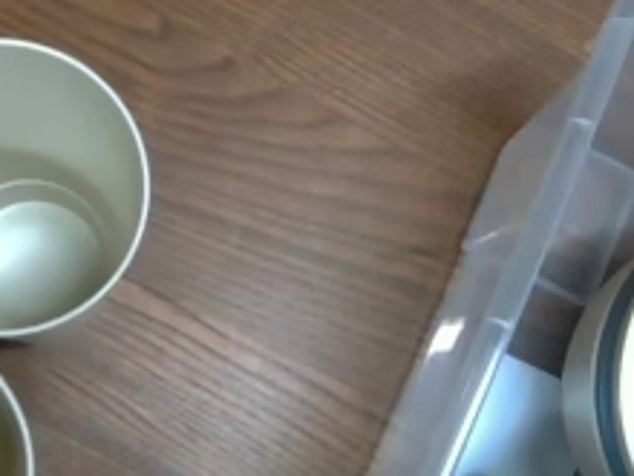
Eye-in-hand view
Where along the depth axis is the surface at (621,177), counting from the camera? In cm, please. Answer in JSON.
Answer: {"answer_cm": 50.1}
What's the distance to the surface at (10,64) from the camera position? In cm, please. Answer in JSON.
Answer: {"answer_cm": 29.2}
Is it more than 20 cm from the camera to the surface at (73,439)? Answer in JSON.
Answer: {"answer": true}
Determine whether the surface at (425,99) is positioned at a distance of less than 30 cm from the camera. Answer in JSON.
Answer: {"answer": false}
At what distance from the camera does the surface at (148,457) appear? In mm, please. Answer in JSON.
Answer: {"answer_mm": 427}
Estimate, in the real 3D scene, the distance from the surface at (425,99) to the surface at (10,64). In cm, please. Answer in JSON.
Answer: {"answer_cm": 25.0}
